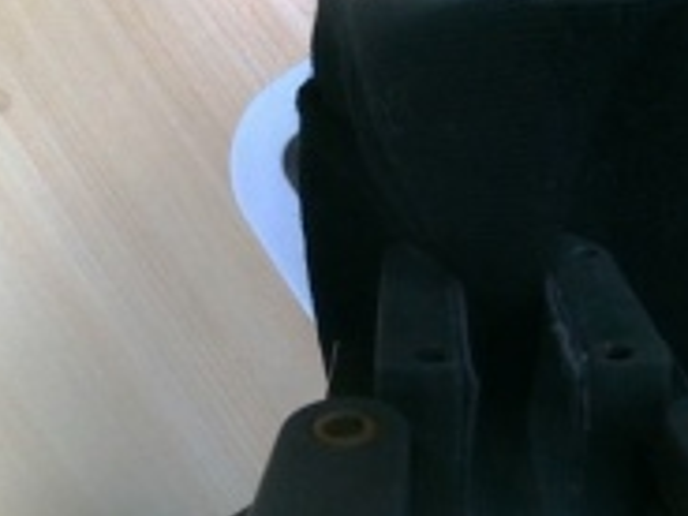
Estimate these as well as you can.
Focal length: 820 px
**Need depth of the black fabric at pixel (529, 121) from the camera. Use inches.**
Approximately 3.8 in.

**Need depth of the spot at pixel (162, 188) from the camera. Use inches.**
Approximately 8.7 in.

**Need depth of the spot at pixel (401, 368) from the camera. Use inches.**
Approximately 3.0 in.

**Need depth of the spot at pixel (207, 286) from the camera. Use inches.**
Approximately 8.7 in.

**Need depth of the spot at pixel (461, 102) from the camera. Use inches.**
Approximately 3.8 in.

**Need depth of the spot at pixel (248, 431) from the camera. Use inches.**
Approximately 8.7 in.

